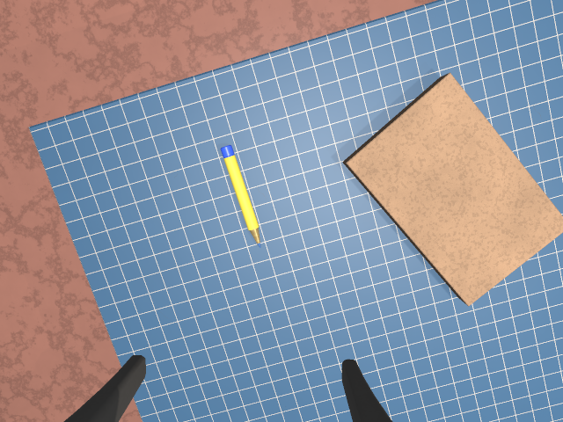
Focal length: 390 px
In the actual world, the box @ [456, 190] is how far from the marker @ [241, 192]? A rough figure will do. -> 21 cm
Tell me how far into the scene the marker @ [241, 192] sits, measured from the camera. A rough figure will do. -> 39 cm
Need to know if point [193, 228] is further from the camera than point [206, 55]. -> no
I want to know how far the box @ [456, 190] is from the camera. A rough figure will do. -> 38 cm
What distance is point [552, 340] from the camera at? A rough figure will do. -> 43 cm
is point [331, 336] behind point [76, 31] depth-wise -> no
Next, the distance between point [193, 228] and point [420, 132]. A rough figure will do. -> 25 cm
